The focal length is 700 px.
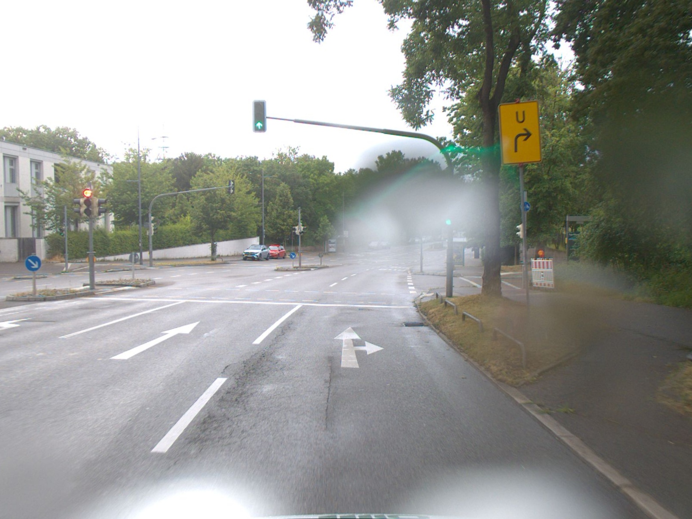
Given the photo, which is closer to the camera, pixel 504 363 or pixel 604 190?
pixel 504 363

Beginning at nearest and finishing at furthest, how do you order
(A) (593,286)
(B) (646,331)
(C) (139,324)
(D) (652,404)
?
(D) (652,404)
(B) (646,331)
(C) (139,324)
(A) (593,286)

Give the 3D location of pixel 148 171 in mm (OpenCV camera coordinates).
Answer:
(-18994, -8044, 66771)

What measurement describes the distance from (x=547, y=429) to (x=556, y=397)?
1239 millimetres

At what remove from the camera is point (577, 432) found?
608 cm

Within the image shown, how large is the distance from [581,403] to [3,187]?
52388 millimetres

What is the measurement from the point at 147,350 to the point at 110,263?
49.5 metres

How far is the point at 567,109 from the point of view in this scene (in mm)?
12709

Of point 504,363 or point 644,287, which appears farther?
point 644,287

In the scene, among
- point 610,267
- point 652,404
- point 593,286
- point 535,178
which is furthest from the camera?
point 535,178

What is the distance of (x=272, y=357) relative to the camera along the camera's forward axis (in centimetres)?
1038

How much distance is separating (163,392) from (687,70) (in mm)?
8601

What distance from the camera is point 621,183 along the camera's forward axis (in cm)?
2259

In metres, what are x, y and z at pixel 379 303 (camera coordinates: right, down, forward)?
(1.00, 1.27, 21.22)

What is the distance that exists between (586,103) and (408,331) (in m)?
5.32

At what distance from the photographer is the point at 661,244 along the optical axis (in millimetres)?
20906

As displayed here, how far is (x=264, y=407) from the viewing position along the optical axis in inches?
277

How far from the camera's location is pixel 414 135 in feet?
75.1

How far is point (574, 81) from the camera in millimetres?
12149

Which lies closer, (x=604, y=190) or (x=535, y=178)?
(x=604, y=190)

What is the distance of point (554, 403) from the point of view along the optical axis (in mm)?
7309

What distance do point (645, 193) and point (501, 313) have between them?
1246 centimetres

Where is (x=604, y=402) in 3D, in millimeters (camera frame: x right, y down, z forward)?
(2648, 1389, 7181)
